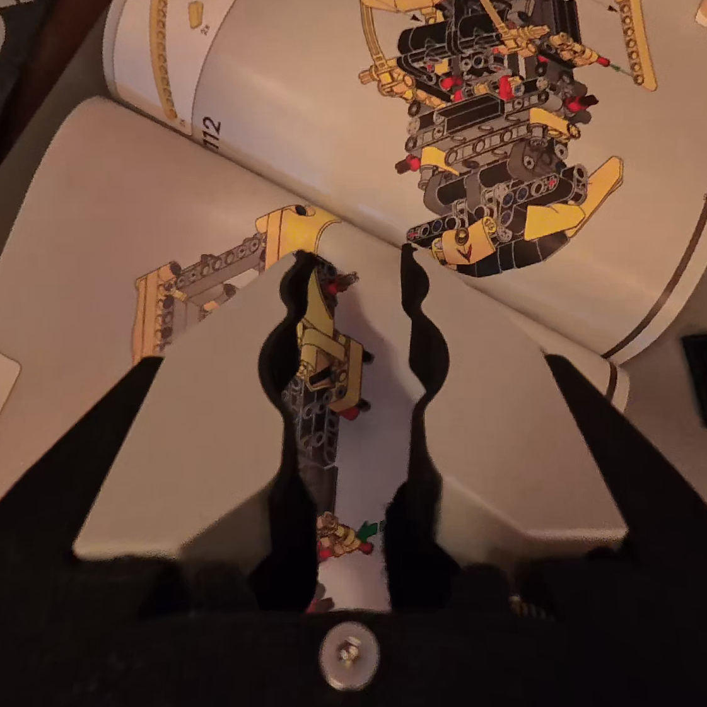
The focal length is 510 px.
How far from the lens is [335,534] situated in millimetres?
162

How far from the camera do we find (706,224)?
0.144 meters

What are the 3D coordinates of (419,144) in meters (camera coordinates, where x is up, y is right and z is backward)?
(0.064, 0.020, -0.145)

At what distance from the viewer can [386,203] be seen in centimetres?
15.3

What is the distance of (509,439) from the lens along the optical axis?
7.9cm

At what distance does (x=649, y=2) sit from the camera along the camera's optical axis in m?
0.162

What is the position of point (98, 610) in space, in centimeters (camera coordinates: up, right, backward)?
(-2.8, -2.8, -6.1)

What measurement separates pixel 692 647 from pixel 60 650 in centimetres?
6.7

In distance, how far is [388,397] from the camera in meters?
0.159

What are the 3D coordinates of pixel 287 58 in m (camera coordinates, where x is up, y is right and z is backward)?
(0.090, -0.019, -0.144)

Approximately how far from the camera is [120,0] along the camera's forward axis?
0.478 ft

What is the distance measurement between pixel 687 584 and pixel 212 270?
13.8 cm

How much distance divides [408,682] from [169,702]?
0.022 m

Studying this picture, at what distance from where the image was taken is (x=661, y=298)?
14.7 centimetres

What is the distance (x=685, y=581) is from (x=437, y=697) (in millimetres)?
34

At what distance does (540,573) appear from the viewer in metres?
0.065
